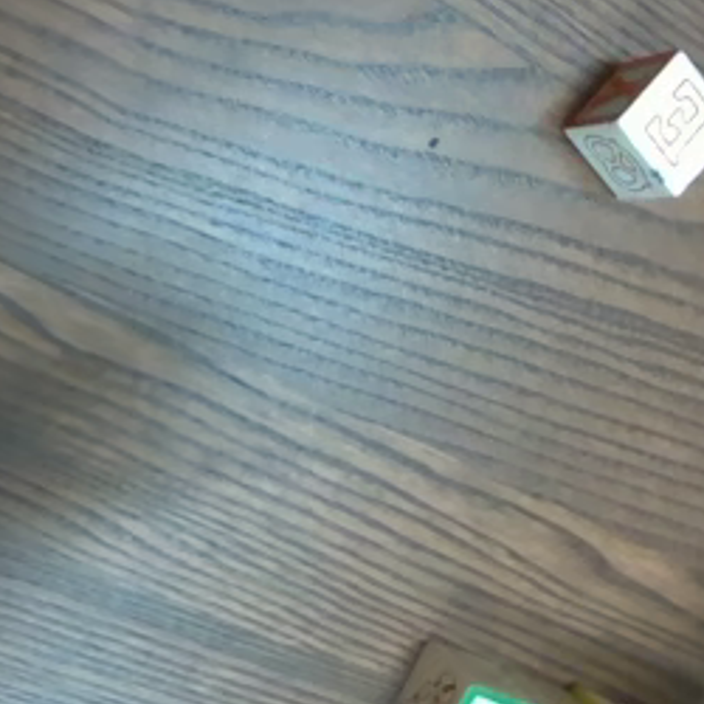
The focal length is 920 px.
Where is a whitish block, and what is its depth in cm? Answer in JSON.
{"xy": [654, 125], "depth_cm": 25.9}
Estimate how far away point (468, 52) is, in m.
0.27
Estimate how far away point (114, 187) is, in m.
0.25
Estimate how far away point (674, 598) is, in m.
0.32
